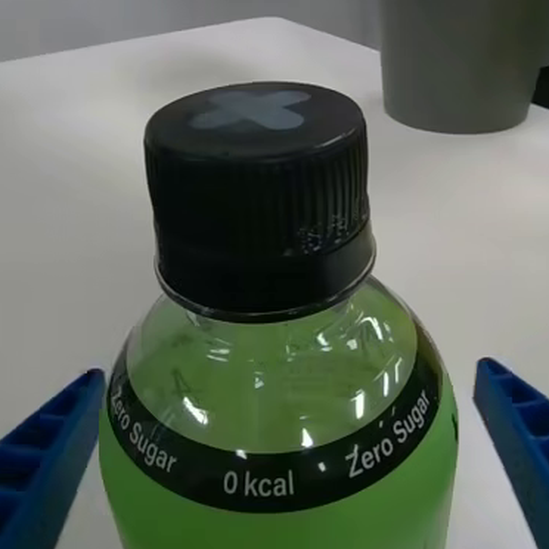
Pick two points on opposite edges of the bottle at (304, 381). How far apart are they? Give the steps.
Real size ≈ 5.6 cm
Endpoints: (109, 381), (449, 381)
Size in the image = 449 - 109 = 340 px
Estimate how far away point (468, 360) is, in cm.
31.5
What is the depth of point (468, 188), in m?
0.487
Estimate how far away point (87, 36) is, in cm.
173.4
